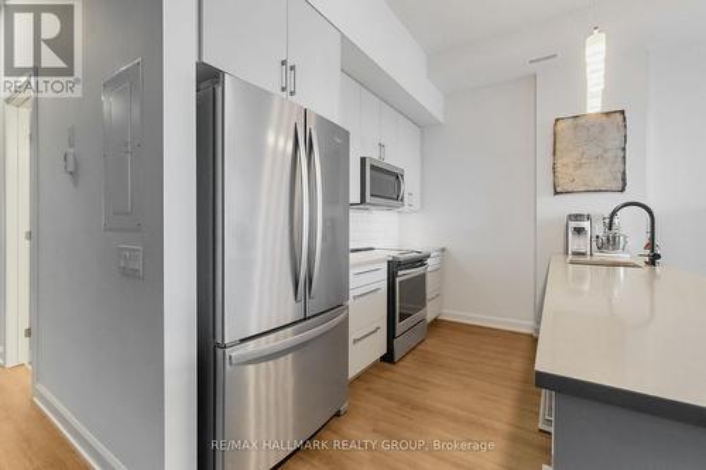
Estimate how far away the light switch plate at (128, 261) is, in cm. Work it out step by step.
Edges: (130, 245), (130, 277)
Physical size ≈ 12.9 cm
Apparent size = 277 - 245 = 32 px
Focal length ≈ 340 px
Distance from the camera = focal length × physical size / apparent size = 340 × 12.9 / 32 = 137.1 cm
